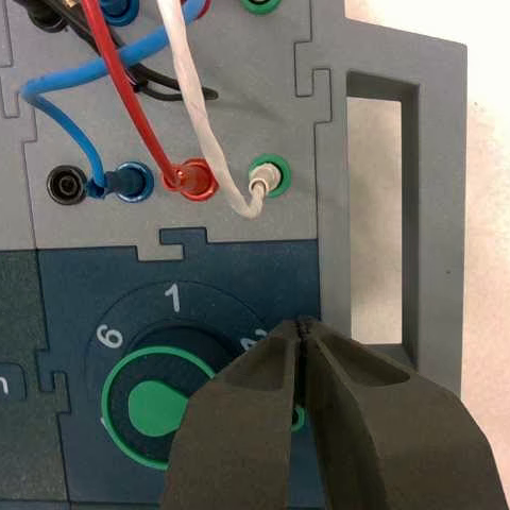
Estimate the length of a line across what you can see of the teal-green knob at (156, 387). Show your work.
Actual size ≈ 4.5 cm
Endpoints: (120, 448), (195, 325)
Apparent size = √((195 - 120)² + (448 - 325)²) = 144 px
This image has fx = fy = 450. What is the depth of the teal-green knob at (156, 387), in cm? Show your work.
Depth = focal length · actual size / apparent size = 450 · 4.5 / 144 = 14.1 cm
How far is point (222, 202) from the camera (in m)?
0.15
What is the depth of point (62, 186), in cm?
15.3
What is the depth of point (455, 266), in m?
0.15
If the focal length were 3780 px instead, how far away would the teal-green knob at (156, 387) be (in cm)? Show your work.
Depth = focal length · actual size / apparent size = 3780 · 4.5 / 144 = 118.1 cm
